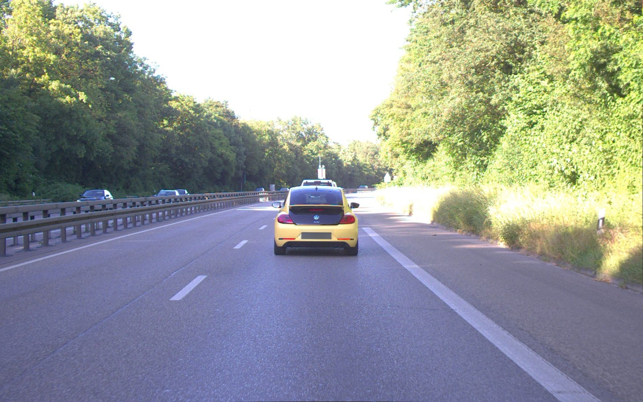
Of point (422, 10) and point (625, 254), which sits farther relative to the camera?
point (422, 10)

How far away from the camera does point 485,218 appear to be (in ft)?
112

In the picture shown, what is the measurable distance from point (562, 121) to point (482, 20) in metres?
19.0

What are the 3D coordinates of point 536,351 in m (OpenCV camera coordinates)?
(2.00, 1.42, 10.55)

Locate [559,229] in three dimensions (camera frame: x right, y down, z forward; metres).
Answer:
(5.00, 0.68, 23.92)

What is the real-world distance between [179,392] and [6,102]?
6758cm

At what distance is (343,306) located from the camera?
14322 mm

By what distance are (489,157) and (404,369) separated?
156 feet

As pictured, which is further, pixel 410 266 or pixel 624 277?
pixel 410 266

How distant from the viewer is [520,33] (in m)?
51.5

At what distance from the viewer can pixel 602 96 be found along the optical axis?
3465cm

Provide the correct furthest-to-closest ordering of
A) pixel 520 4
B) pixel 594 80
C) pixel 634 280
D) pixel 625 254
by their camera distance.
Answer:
pixel 520 4
pixel 594 80
pixel 625 254
pixel 634 280

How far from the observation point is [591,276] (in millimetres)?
19237

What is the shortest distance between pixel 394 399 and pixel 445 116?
4634cm

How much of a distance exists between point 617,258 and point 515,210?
30.0 feet

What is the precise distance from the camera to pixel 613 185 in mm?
32530

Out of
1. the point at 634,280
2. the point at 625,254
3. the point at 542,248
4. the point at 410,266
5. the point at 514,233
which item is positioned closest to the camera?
the point at 634,280

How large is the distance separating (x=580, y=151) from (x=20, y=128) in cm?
5188

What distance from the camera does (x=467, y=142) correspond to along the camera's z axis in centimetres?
6653

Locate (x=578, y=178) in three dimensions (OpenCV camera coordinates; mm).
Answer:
(8003, -583, 35425)

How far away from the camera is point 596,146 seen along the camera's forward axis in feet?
110

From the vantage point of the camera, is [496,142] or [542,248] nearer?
[542,248]

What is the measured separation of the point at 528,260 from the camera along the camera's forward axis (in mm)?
23416
